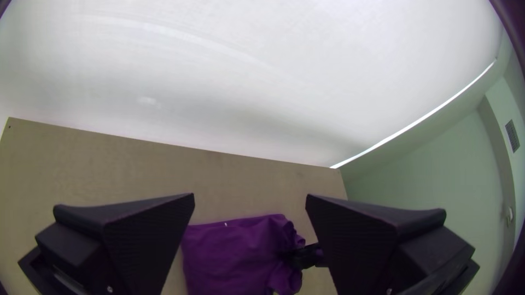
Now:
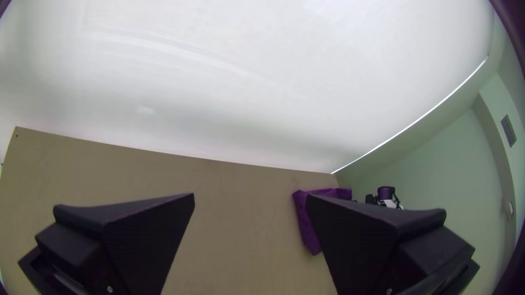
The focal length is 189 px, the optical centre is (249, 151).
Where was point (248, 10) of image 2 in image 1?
out of view
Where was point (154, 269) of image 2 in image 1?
on the gripper
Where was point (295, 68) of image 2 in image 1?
[305, 57]
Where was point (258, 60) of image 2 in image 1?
[267, 47]
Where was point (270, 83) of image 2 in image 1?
[279, 72]
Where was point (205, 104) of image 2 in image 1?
[208, 93]
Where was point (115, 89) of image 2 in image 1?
[112, 76]
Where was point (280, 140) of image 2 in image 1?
[285, 132]
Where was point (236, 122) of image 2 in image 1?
[240, 112]
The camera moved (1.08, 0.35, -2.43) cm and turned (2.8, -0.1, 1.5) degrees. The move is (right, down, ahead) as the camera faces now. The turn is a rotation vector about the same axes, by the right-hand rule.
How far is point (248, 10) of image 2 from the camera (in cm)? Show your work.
Same point in image 1: out of view, so can't triangulate
Estimated depth ≈ 22.4 cm
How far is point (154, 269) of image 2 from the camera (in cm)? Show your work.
Same point in image 1: it moves with the camera, so can't triangulate
Estimated depth ≈ 6.0 cm
